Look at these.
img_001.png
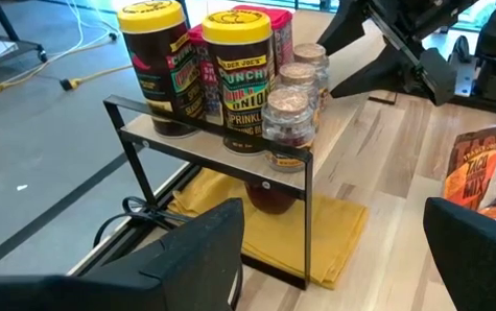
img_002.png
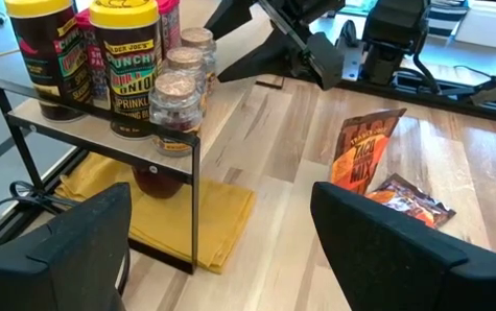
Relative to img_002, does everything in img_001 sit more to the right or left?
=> right
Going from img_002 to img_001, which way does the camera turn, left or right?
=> left
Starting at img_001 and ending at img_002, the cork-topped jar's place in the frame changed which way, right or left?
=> left
